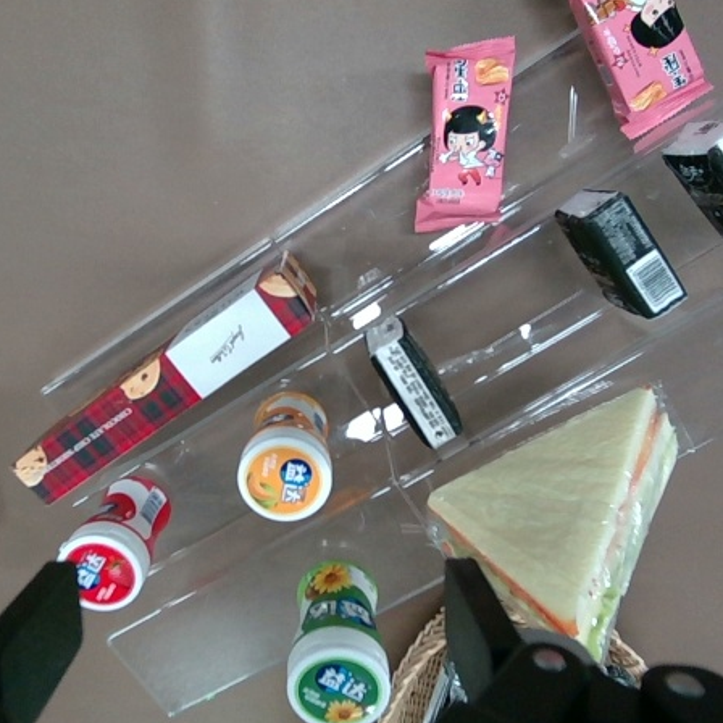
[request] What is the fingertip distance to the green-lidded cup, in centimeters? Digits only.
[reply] 19.9
